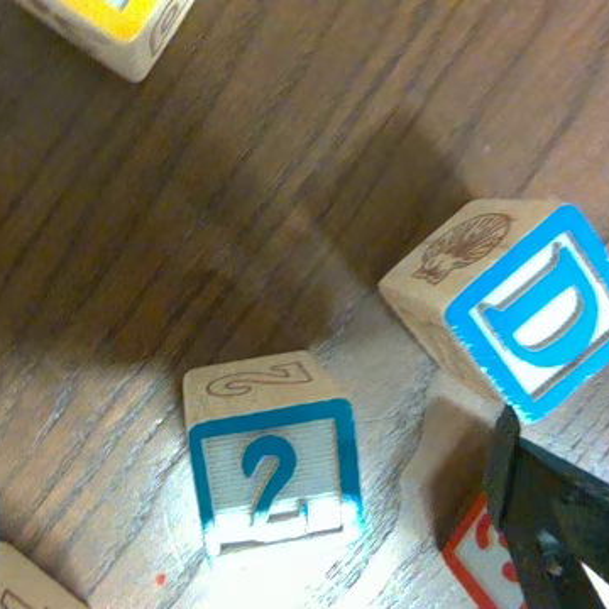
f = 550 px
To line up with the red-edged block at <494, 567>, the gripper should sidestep right.
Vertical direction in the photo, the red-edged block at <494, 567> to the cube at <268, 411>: up.
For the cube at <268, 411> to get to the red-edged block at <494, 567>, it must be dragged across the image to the right.
